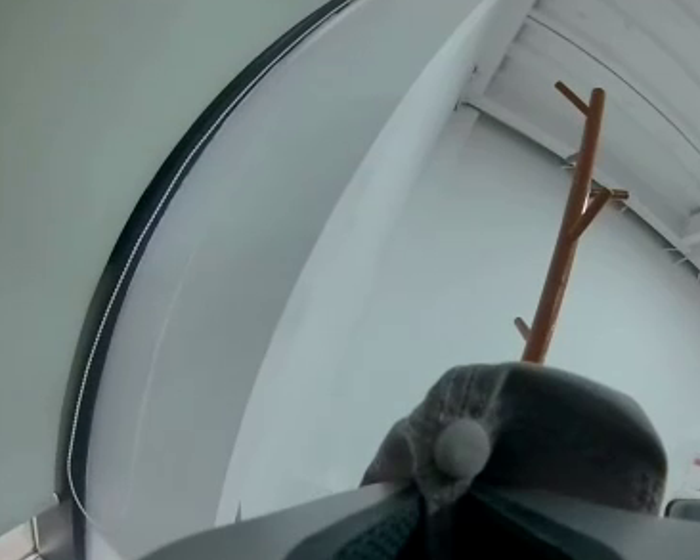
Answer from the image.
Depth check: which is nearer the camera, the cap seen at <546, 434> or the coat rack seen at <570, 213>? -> cap
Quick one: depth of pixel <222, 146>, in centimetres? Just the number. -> 43.2
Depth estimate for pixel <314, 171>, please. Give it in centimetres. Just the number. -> 41.9
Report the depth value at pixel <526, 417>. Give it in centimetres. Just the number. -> 7.9
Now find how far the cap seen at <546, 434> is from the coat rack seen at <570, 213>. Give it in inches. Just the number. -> 16.6
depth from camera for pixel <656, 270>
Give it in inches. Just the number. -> 51.7
